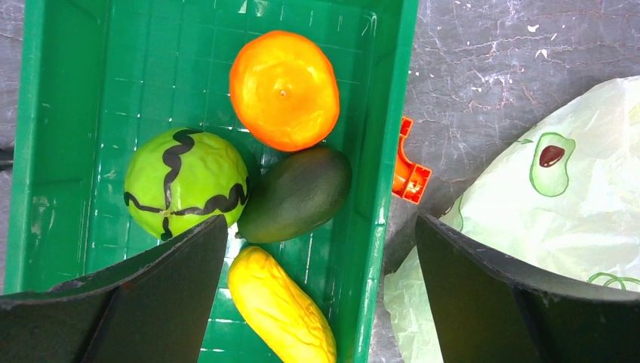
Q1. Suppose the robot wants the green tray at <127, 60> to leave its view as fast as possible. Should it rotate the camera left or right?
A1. Right.

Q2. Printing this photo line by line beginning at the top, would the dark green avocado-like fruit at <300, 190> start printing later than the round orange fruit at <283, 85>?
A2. Yes.

